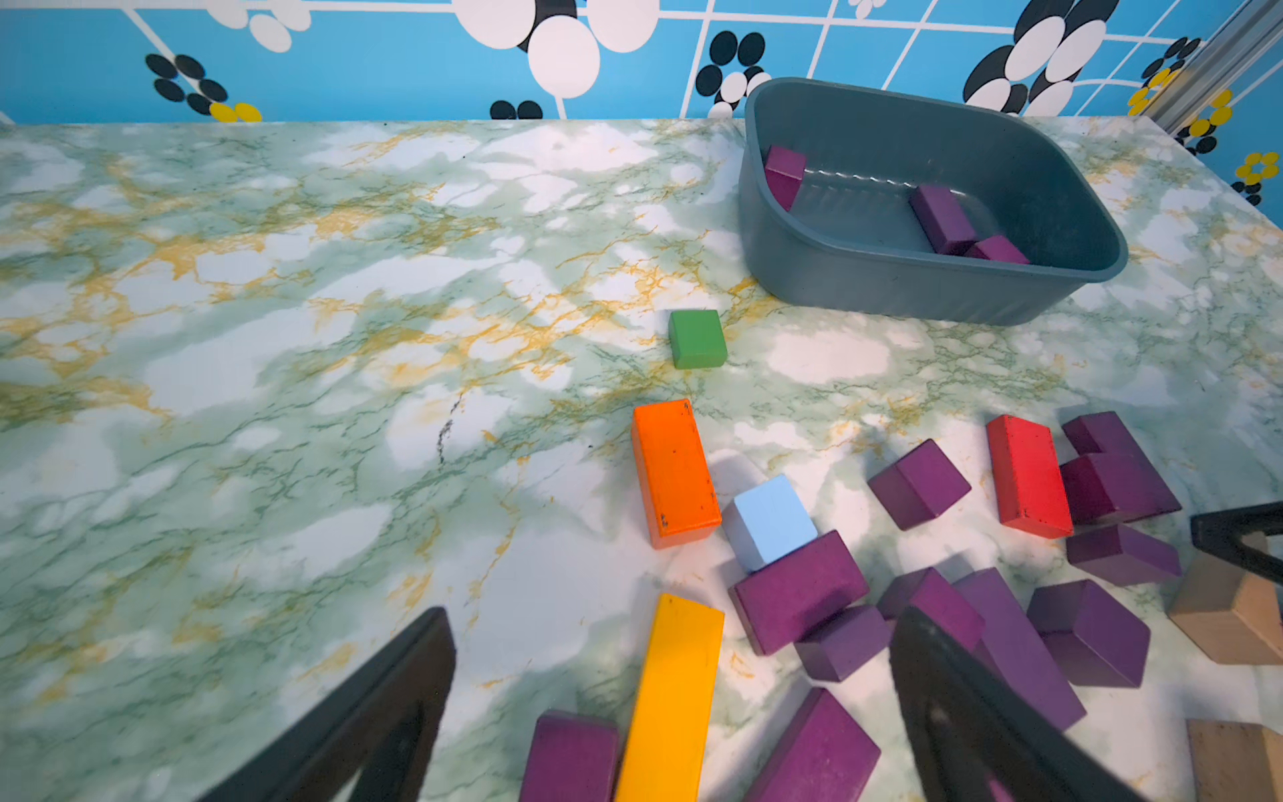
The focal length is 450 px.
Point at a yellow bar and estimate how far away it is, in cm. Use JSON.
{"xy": [679, 672], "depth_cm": 18.2}
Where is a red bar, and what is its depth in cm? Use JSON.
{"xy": [1022, 449], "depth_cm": 25.9}
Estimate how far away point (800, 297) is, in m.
0.293
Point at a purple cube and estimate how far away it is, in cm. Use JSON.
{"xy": [1093, 633], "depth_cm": 19.9}
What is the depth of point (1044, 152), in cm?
33.8
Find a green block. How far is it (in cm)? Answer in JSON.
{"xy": [697, 341], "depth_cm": 26.5}
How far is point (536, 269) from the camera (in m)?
0.290
